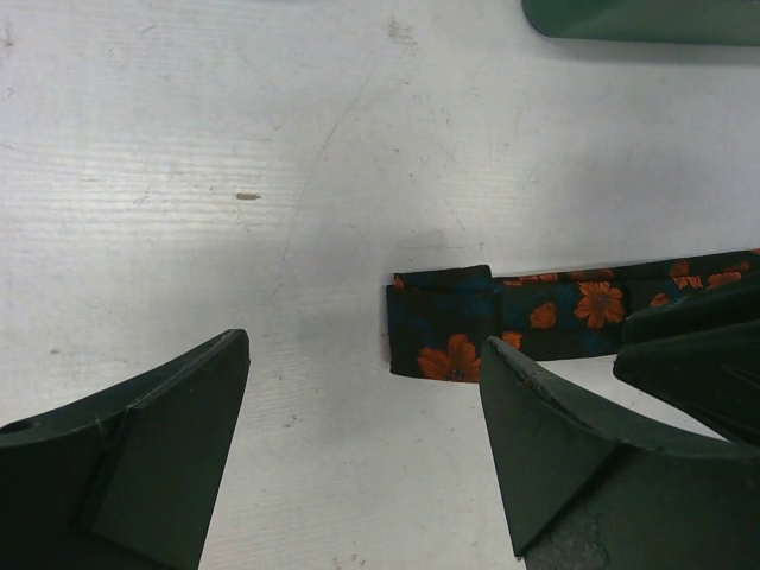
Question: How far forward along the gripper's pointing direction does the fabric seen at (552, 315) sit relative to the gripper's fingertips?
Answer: 10.2 centimetres

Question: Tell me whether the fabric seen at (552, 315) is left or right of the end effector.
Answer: right

